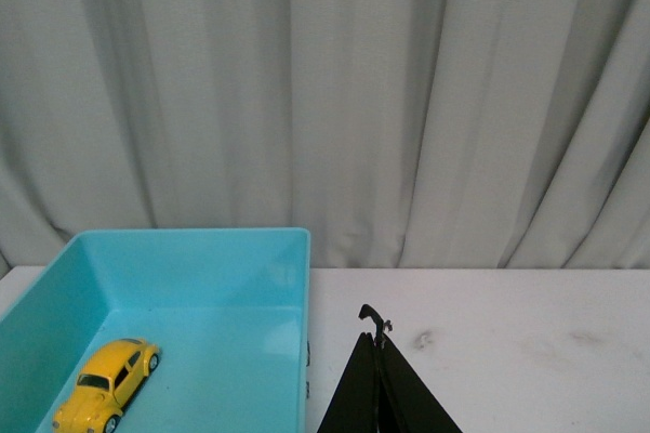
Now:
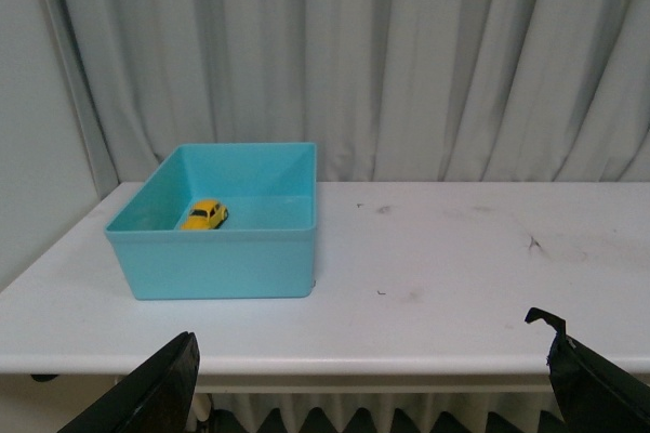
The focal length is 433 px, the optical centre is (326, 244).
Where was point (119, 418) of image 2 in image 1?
on the gripper
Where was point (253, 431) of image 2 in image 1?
out of view
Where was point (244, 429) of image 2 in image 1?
out of view
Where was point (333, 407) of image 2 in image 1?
hidden
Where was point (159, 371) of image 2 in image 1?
on the gripper
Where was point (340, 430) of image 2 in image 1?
out of view
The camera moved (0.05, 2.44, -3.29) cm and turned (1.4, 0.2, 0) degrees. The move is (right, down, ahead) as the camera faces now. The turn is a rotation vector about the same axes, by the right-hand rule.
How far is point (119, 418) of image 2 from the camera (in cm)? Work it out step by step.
Same point in image 1: it moves with the camera, so can't triangulate
Depth by eye ≈ 7.2 cm
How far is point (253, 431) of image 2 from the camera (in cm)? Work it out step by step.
Same point in image 1: out of view, so can't triangulate
Depth by eye ≈ 90.7 cm
